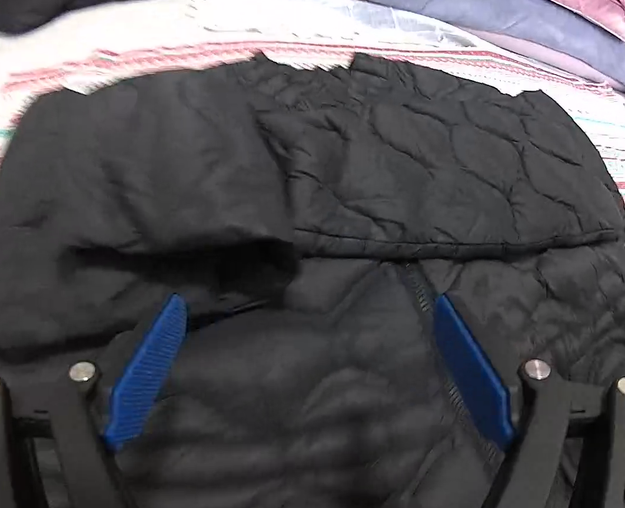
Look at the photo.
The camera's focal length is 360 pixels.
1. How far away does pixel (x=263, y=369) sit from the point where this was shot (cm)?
17.5
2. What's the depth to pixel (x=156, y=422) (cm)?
15.3
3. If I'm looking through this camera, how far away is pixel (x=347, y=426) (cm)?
16.6
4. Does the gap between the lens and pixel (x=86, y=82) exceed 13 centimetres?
Yes
